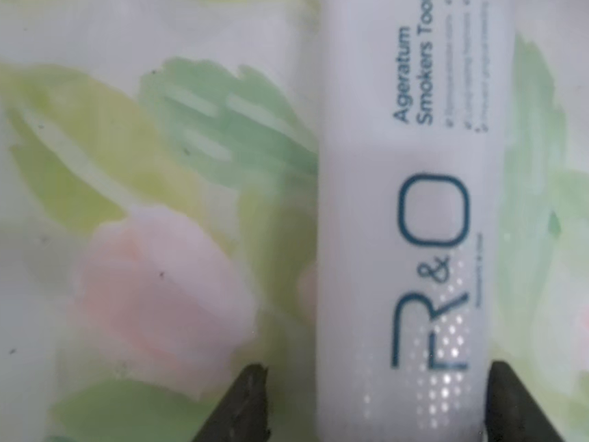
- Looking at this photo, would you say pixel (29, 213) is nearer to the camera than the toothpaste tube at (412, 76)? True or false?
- false
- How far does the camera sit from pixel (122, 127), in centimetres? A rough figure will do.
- Around 10 centimetres.
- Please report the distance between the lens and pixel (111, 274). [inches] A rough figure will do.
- Roughly 4 inches.
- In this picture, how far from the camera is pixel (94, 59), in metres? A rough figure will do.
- The camera is 0.10 metres from pixel (94, 59).
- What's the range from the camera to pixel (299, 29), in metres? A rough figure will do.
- Roughly 0.10 metres.
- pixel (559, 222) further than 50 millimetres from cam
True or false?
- true
